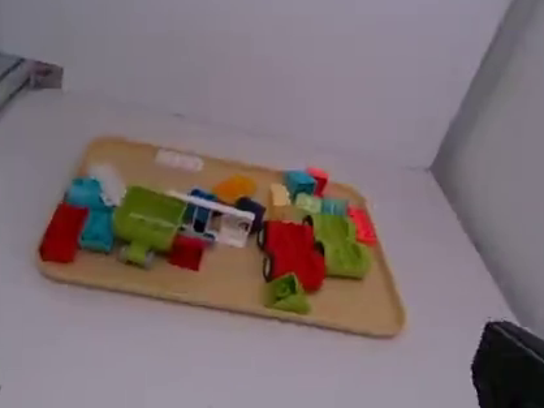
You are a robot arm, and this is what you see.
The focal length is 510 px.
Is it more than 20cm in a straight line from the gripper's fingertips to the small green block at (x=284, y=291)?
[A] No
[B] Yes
B
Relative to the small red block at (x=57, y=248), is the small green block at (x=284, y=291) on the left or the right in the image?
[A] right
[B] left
A
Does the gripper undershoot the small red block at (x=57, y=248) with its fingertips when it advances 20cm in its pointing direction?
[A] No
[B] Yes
B
